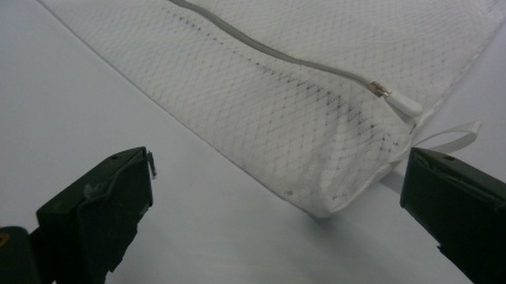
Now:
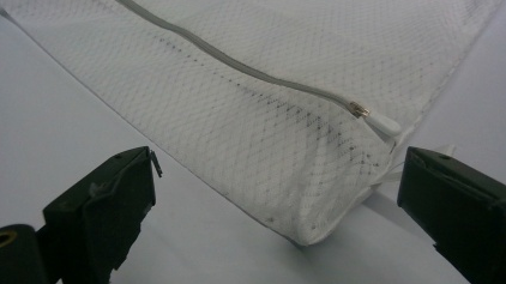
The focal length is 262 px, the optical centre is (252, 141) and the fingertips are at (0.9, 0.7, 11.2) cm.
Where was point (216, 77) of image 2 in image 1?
[235, 55]
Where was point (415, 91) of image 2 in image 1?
[436, 75]
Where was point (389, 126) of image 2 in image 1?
[410, 106]
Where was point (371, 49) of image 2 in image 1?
[392, 33]
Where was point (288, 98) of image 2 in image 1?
[308, 77]
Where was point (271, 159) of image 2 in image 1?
[291, 135]
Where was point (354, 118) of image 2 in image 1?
[375, 97]
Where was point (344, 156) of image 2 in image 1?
[365, 133]
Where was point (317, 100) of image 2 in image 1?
[337, 79]
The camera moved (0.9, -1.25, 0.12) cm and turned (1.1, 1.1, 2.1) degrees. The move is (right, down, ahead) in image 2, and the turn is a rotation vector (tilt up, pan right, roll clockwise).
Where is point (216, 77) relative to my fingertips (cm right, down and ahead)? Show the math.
Match in image 1: (235, 55)
Lens distortion: small
With the camera's turn undone = (235, 55) rotated by (-1.1, -1.1, -2.1) degrees = (227, 61)
Disparity in y = 61 - 77 = -16 px
Pixels from centre = 61 - 141 = -80 px
Depth = (focal length × move down - pixels from centre × move ahead) / disparity = (262 × (-1.25) - (-80) × 0.12) / (-16) = (-327.5 - (-9.6)) / (-16) = -317.9 / (-16) = 19.9 cm
Right of the camera = (x - centre x) × depth / focal length = (216 - 252) × 19.9 / 262 = -2.7 cm
Down from the camera = (y - centre y) × depth / focal length = (77 - 141) × 19.9 / 262 = -4.9 cm
Offset = (right, down, depth) - fingertips = (-2.7, -4.9, 19.9) - (0.9, 0.7, 11.2) = (-3.6, -5.6, 8.7) cm
If I closed now, would that point be between the fingertips? no
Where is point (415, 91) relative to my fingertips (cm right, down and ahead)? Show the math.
Match in image 1: (436, 75)
Lens distortion: small
With the camera's turn undone = (436, 75) rotated by (-1.1, -1.1, -2.1) degrees = (425, 75)
Disparity in y = 75 - 91 = -16 px
Pixels from centre = 75 - 141 = -66 px
Depth = (focal length × move down - pixels from centre × move ahead) / disparity = (262 × (-1.25) - (-66) × 0.12) / (-16) = (-327.5 - (-7.92)) / (-16) = -319.58 / (-16) = 20.0 cm
Right of the camera ≈ 12.6 cm
Down from the camera ≈ -3.8 cm
Offset = (right, down, depth) - fingertips = (12.6, -3.8, 20.0) - (0.9, 0.7, 11.2) = (11.7, -4.5, 8.8) cm
If I closed now, would that point be between the fingertips? no
